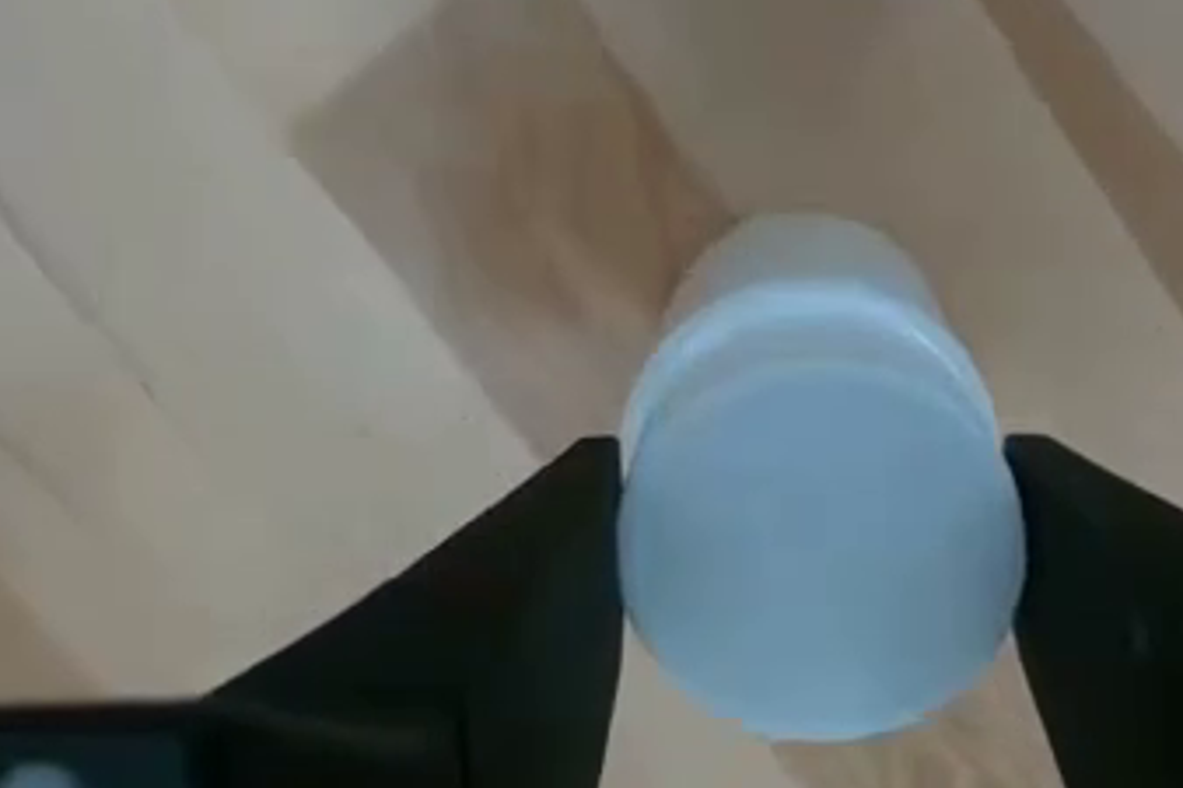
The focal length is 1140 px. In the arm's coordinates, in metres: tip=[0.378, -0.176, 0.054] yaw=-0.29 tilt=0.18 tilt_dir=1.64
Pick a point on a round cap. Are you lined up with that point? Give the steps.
Round cap: pixel (817, 527)
Going straight down, the gripper lands at: (827, 494)
Error right in the picture ≈ -0.001 m
Error up in the picture ≈ 0.003 m
Picture right, in the arm's axes = (cos(yaw), sin(yaw)) = (cos(-0.29), sin(-0.29)) = (0.958, -0.286)
Picture up, in the arm's axes = (-sin(yaw), cos(yaw)) = (0.286, 0.958)
Move = error right × picture right + error up × picture up = -0.001 × (0.958, -0.286) + 0.003 × (0.286, 0.958) = (0.000, 0.003) m
New position = tip + move = (0.378, -0.176) + (0.000, 0.003) = (0.378, -0.173) m
Distance to move = √(0.000² + 0.003²) = 0.003 m
Lined up (within 0.02 m)? 0.003 < 0.02, so yes
